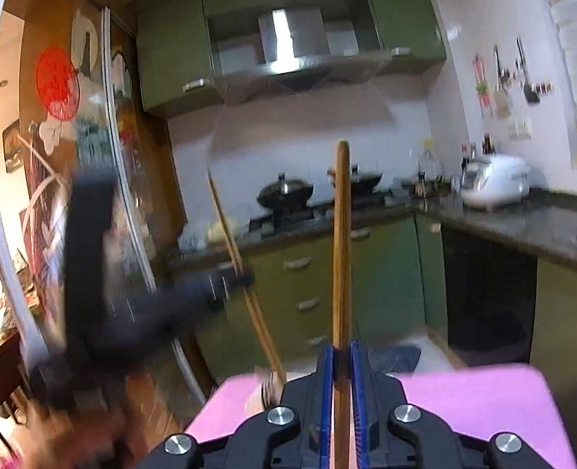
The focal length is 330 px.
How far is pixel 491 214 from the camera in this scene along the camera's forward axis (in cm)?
108.1

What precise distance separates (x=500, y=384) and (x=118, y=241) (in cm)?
130.6

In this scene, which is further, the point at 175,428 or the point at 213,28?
the point at 213,28

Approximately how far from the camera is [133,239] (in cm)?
131.5

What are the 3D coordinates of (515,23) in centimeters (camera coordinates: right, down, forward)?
(101.1, -107.4, 103.4)

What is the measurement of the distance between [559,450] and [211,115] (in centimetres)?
220.4

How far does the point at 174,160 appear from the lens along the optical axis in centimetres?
202.0

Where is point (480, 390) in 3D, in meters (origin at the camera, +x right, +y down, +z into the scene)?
(0.289, 0.234, 0.392)

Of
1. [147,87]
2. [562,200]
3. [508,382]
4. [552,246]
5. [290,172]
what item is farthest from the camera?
[290,172]

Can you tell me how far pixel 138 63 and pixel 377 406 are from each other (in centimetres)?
199.3

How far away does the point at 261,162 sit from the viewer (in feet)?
6.70

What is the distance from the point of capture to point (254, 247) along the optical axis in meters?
1.57

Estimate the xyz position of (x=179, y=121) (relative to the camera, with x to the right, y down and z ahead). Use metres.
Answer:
(-0.730, -0.747, 1.980)

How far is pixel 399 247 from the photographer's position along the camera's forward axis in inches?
63.12

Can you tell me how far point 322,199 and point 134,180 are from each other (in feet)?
3.79

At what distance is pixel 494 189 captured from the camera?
44.06 inches

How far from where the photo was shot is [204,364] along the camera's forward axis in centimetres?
169.1

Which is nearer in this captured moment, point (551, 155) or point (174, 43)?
point (551, 155)

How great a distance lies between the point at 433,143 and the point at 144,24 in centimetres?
201.5

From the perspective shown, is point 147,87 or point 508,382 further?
point 147,87

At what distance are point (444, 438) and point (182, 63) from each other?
189.8 cm

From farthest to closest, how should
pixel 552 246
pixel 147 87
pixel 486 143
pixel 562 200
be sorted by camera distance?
pixel 147 87 > pixel 486 143 > pixel 562 200 > pixel 552 246

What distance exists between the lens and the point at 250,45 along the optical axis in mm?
1904
